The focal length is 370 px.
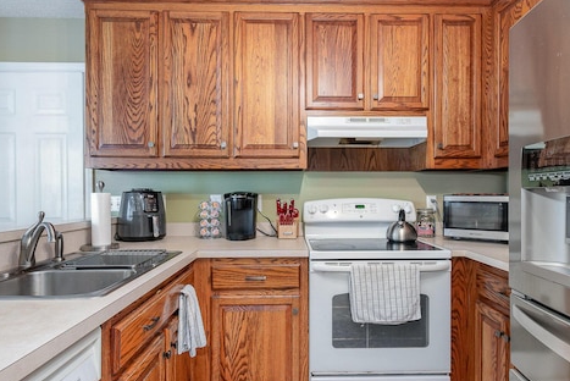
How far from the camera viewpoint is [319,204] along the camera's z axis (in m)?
2.41

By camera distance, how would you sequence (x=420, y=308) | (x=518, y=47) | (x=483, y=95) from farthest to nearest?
1. (x=483, y=95)
2. (x=420, y=308)
3. (x=518, y=47)

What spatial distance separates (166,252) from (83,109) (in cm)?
136

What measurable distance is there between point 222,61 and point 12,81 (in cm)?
148

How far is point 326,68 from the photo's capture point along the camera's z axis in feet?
7.23

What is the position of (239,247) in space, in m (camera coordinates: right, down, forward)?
(-0.24, 0.31, 2.03)

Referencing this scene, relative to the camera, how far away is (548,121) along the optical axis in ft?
3.23

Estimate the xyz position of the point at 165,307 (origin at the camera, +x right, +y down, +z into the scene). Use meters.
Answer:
(-0.46, 0.45, 1.44)

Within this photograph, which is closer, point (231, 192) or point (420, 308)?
point (420, 308)

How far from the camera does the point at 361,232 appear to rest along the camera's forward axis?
2416 mm

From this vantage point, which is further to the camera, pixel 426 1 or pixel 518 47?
pixel 426 1

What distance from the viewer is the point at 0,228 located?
1481mm

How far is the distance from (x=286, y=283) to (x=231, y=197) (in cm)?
64

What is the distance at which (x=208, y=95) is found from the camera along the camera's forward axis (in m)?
2.20

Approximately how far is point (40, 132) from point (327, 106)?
1.90 metres

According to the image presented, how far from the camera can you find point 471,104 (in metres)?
2.18

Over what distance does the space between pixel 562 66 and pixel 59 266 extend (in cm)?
181

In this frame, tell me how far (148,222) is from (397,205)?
1.54 metres

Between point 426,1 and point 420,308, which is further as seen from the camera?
point 426,1

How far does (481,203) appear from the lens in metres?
2.07

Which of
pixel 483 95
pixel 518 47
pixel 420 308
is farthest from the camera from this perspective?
pixel 483 95

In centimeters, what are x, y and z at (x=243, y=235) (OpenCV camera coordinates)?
(-25, 27, 226)

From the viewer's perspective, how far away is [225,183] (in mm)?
2525
